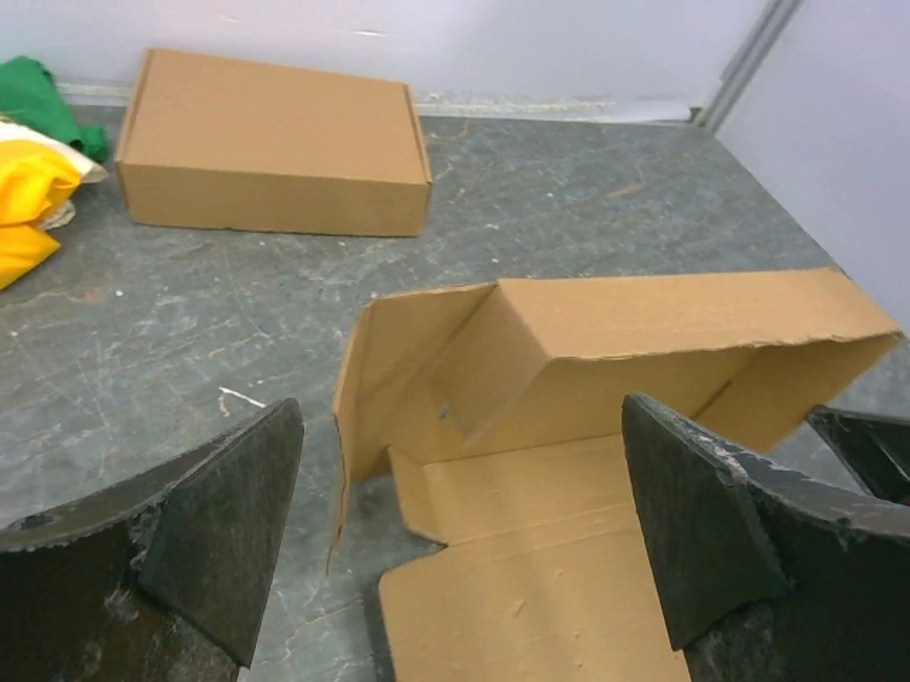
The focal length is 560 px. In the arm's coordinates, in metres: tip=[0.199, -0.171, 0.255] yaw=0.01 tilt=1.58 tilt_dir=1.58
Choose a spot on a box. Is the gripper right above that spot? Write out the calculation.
Box: pixel (235, 145)
Where the gripper would land: (353, 630)
Error right in the image ≈ -0.155 m
Error up in the image ≈ 0.362 m
Image right, in the arm's axes = (cos(yaw), sin(yaw)) = (cos(0.01), sin(0.01)) = (1.000, 0.010)
Image up, in the arm's axes = (-sin(yaw), cos(yaw)) = (-0.010, 1.000)
Move = error right × image right + error up × image up = -0.155 × (1.000, 0.010) + 0.362 × (-0.010, 1.000) = (-0.159, 0.360) m
Goal = tip + move = (0.199, -0.171) + (-0.159, 0.360) = (0.040, 0.189) m
Distance to move = √((-0.159)² + 0.360²) = 0.394 m
Lined up (within 0.02 m)? 0.394 ≥ 0.02, so no
